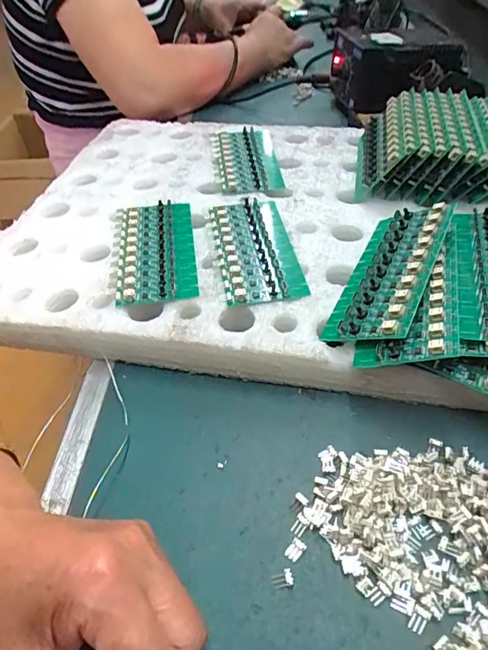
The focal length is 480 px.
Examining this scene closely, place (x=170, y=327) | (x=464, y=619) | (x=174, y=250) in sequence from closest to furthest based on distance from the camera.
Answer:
1. (x=464, y=619)
2. (x=170, y=327)
3. (x=174, y=250)

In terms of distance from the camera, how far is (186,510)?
0.28 m

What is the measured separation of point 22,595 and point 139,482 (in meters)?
0.12

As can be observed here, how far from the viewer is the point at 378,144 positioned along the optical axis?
47.9cm

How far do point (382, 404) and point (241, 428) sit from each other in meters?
0.10

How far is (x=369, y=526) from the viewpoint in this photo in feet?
0.83

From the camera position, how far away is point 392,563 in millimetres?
243

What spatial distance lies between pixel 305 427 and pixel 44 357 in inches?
19.71

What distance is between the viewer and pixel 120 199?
472mm

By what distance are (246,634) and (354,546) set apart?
69mm

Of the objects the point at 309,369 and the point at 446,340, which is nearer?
the point at 446,340

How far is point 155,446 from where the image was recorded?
312mm

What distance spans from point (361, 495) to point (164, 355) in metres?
0.16

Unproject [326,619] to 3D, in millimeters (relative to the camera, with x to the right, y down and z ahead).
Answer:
(40, 144, 233)

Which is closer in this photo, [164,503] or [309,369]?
[164,503]

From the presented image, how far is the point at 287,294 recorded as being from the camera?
1.165 ft

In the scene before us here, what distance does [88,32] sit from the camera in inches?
26.55

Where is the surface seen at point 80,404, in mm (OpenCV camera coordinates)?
(-116, 56, 339)

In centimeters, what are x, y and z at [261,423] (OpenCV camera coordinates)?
(1.1, 6.5, 31.6)

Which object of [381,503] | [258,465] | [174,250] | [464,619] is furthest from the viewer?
[174,250]

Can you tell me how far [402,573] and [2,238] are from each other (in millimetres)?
411

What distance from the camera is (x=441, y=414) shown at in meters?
0.32
